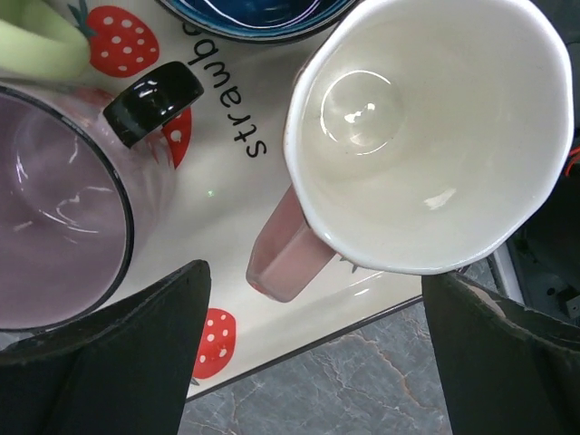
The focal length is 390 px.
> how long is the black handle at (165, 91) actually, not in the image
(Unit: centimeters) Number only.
3.4
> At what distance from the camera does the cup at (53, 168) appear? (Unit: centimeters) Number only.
20.7
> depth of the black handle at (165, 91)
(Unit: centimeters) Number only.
13.6
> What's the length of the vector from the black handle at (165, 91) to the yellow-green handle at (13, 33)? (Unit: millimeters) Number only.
43
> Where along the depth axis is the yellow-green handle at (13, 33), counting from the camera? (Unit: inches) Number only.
4.5
